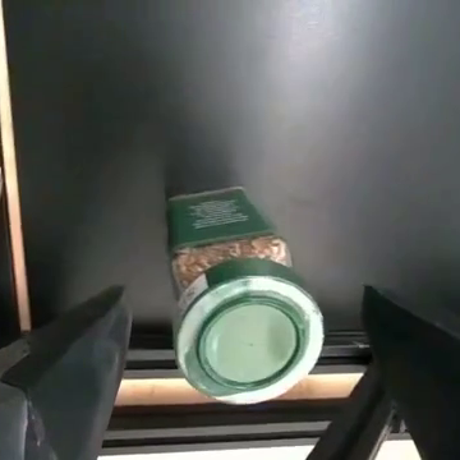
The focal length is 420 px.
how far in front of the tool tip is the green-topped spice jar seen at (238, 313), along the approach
Along the tool axis, the green-topped spice jar seen at (238, 313) sits beyond the tool tip by 0.6 cm.
